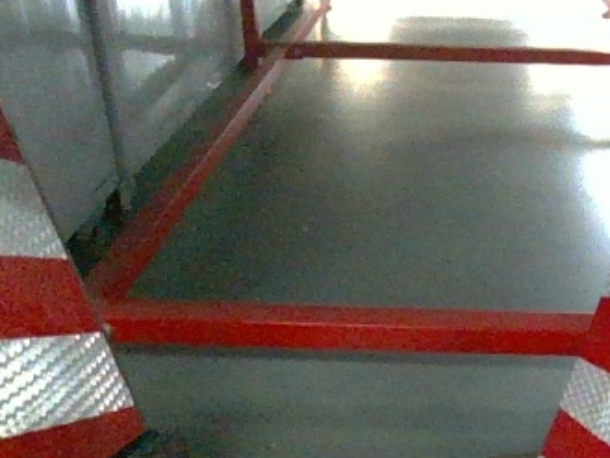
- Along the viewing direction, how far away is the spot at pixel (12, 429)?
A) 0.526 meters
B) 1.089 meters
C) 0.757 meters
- A
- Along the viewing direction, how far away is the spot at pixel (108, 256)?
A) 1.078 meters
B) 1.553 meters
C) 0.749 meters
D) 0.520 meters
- A
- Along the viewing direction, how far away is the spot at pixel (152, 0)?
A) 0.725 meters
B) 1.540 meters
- B
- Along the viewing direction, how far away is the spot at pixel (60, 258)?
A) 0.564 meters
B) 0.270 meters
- A
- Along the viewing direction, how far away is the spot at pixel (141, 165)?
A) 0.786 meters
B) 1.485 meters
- B
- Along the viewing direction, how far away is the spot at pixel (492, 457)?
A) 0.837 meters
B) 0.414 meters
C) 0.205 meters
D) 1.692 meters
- A
